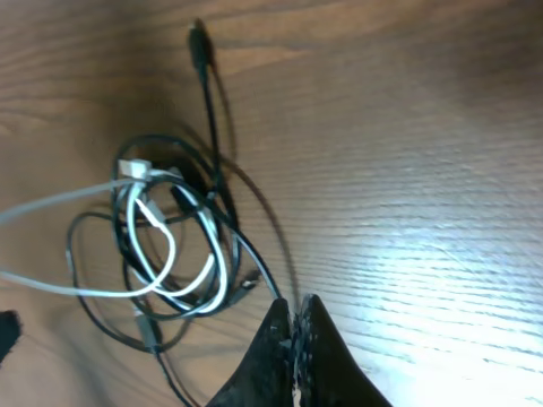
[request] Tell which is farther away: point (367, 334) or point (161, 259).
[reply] point (161, 259)
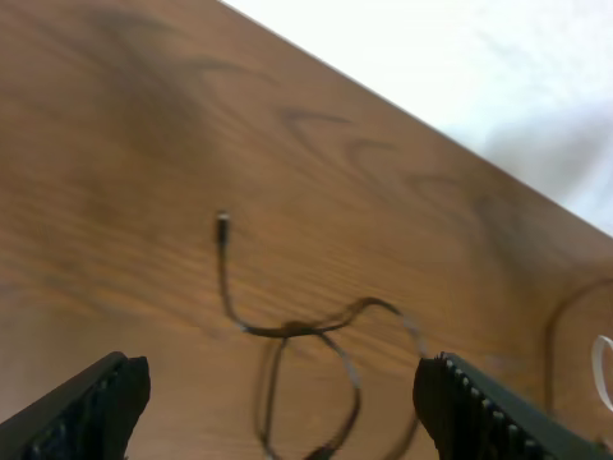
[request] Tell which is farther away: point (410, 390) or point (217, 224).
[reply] point (410, 390)
